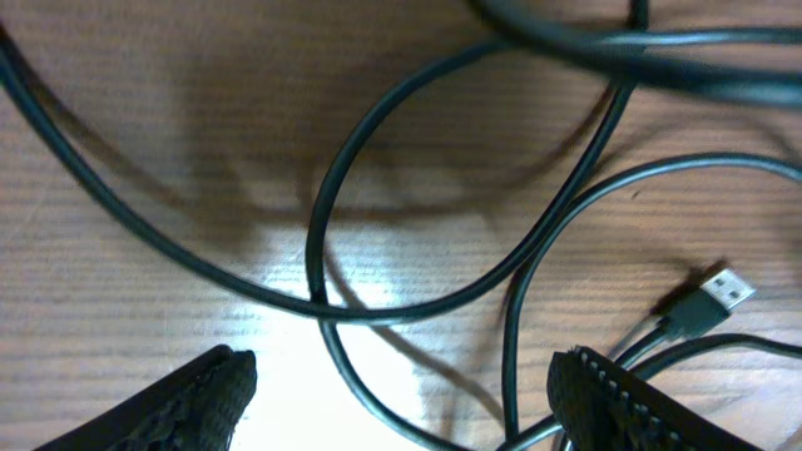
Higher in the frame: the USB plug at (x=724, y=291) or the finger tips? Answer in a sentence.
The USB plug at (x=724, y=291) is higher in the frame.
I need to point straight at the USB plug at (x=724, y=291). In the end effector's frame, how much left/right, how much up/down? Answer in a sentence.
Go 128 millimetres to the right and 21 millimetres down.
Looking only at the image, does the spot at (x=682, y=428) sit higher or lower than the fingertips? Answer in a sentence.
In the image, the spot at (x=682, y=428) appears lower than the fingertips.
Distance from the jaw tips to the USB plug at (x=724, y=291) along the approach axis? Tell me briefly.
62 millimetres.
